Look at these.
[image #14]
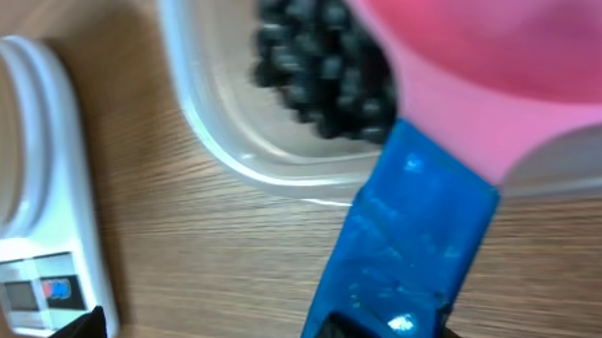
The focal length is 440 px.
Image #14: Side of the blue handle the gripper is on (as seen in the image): left
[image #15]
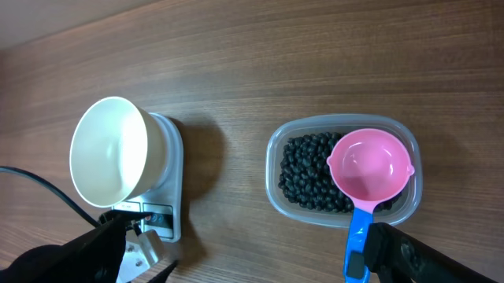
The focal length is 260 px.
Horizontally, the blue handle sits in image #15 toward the right.
